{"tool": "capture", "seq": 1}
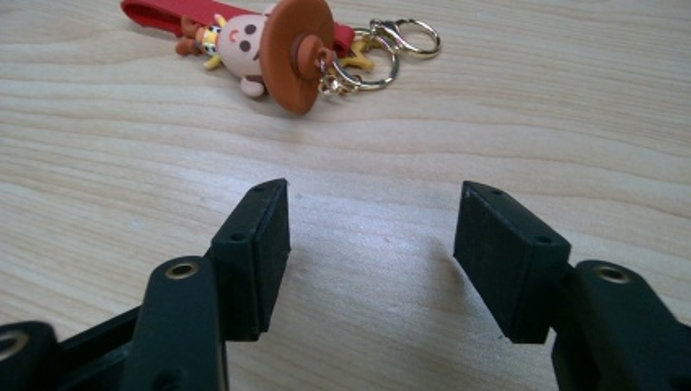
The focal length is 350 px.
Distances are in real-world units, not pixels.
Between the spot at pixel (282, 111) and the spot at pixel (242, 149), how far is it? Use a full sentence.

A string stretched from the spot at pixel (242, 149) to the spot at pixel (282, 111) would measure 2.3 centimetres.

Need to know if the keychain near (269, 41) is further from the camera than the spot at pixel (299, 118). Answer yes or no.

no

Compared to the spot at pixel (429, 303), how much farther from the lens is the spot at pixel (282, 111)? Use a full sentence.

Subtracting the depth of the spot at pixel (429, 303) from that of the spot at pixel (282, 111) gives 3.6 centimetres.

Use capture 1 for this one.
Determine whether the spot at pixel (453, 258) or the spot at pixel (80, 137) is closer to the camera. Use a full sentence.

Comparing the spot at pixel (453, 258) with the spot at pixel (80, 137), the nearer to the camera is the spot at pixel (453, 258).

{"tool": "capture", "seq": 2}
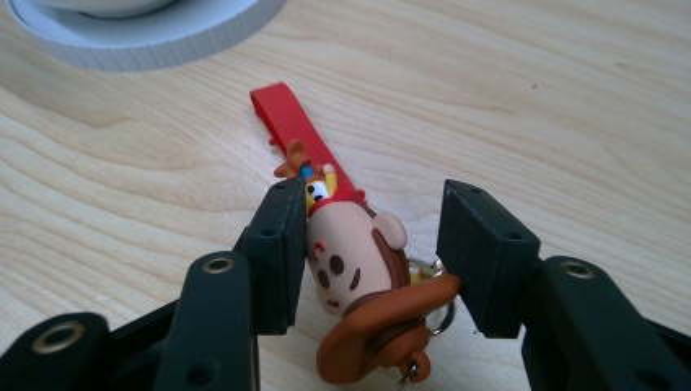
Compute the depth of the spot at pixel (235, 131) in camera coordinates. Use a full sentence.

From where the picture was taken, the spot at pixel (235, 131) is about 16.9 centimetres away.

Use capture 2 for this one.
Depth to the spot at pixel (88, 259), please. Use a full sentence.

By my estimate, the spot at pixel (88, 259) is 13.8 centimetres from the camera.

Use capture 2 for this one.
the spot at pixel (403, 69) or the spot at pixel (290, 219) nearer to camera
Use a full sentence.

Comparing the spot at pixel (403, 69) with the spot at pixel (290, 219), the nearer to the camera is the spot at pixel (290, 219).

